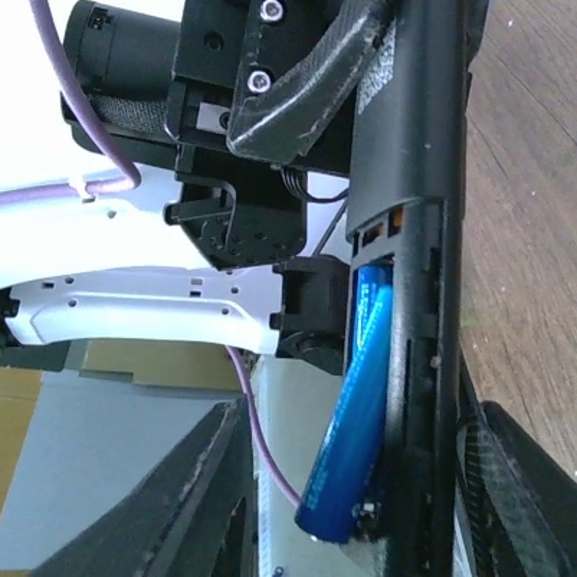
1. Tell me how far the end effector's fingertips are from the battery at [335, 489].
0.5 inches
